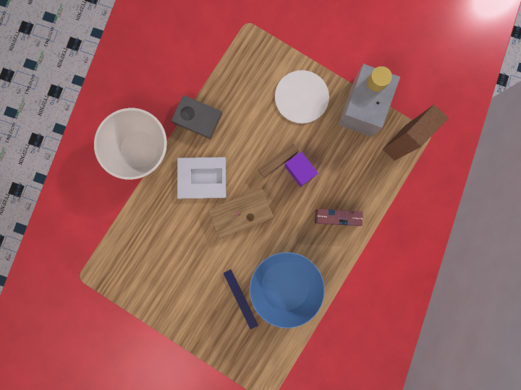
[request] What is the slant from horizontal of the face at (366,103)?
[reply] 0 degrees
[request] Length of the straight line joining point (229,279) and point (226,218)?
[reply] 9.8 centimeters
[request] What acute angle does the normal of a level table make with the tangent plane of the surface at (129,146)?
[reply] 90 degrees
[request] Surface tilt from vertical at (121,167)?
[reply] 30 degrees
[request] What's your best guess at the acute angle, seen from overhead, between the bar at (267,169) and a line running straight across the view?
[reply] 37 degrees
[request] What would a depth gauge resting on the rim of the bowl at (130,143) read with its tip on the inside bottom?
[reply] 4.7 centimeters
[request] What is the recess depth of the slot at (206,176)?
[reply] 0.8 centimeters
